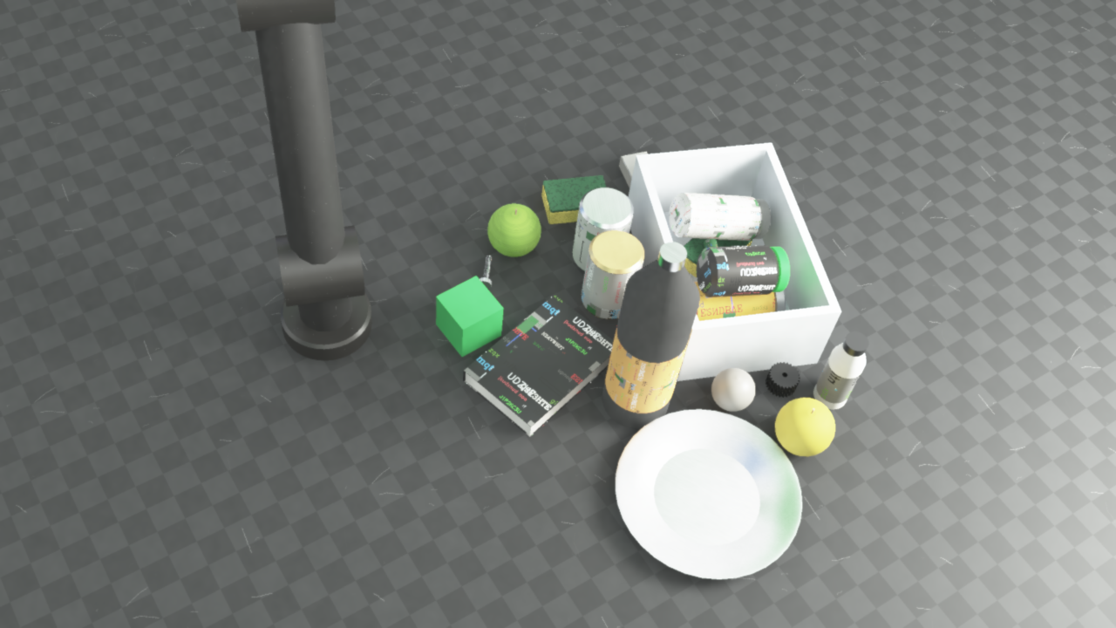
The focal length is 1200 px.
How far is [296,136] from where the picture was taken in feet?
4.381

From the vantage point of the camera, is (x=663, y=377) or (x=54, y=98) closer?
(x=663, y=377)

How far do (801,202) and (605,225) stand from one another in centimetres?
36.9

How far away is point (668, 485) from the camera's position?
1503 millimetres

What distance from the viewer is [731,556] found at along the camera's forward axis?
1445 millimetres

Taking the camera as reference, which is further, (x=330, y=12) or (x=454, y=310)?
(x=454, y=310)

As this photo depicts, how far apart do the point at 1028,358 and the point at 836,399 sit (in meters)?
0.311

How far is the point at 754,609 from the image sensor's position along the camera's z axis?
4.659ft

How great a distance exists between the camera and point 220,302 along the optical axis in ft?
5.292

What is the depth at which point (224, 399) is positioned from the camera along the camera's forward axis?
1.526m

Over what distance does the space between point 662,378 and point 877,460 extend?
0.324 m

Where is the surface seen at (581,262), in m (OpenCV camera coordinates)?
(0.032, -0.073, 1.683)

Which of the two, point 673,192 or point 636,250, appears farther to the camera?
point 673,192

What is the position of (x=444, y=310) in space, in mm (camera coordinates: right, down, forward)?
(-149, -5, 1569)

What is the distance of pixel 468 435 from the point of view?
5.004 feet

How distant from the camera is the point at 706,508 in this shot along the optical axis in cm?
148.9

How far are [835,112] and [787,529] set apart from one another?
769mm
